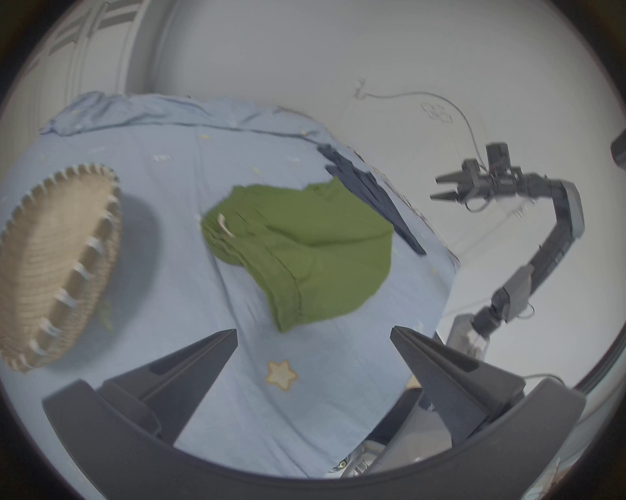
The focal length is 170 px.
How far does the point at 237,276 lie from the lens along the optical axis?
0.215 metres

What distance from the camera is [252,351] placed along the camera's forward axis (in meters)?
0.167

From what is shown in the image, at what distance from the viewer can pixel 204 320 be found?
0.162 m

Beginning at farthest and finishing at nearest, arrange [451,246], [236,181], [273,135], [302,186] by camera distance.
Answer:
[451,246]
[273,135]
[302,186]
[236,181]

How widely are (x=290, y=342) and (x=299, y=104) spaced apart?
6.499 feet

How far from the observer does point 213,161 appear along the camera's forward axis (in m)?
0.349

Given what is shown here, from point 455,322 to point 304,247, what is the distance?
21.21 inches

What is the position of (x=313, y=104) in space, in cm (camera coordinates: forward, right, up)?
(142.8, 1.5, 151.9)

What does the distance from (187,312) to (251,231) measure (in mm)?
130

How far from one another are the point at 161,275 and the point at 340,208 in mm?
409

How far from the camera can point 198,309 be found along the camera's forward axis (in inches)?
6.54

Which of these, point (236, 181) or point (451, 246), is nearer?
point (236, 181)

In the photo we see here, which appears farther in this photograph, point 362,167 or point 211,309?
point 362,167

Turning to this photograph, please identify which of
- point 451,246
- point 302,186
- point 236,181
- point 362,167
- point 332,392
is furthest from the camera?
point 362,167

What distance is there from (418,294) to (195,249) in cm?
49.0

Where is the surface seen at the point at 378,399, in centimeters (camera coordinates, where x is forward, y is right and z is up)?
(18.1, 9.4, -21.5)

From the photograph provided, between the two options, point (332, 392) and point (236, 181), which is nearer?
point (332, 392)

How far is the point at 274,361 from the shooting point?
171 mm

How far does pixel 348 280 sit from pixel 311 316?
72 mm

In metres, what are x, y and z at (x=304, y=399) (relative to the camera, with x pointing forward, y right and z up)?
(0.153, -0.009, -0.171)

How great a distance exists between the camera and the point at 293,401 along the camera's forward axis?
0.148 metres

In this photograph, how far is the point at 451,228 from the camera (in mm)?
759

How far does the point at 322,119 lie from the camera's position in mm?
1350
